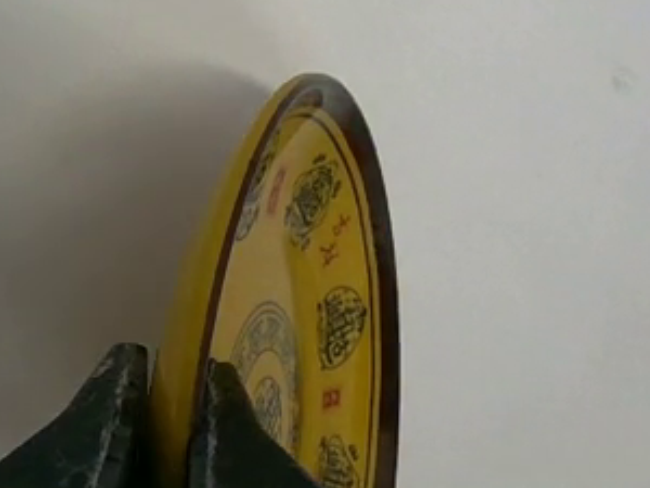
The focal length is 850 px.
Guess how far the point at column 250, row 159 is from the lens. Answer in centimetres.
14.6

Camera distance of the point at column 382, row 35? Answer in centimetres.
23.7

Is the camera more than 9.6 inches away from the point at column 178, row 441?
no

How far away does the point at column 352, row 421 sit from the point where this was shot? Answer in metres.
0.228

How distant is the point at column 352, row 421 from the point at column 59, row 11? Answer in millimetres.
126

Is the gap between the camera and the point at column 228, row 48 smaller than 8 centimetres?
no

